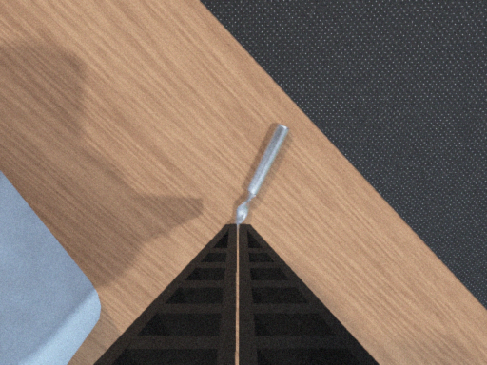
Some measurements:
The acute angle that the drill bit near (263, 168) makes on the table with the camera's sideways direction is 66 degrees.
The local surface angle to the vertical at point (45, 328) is 0 degrees.
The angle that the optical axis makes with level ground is 69 degrees.
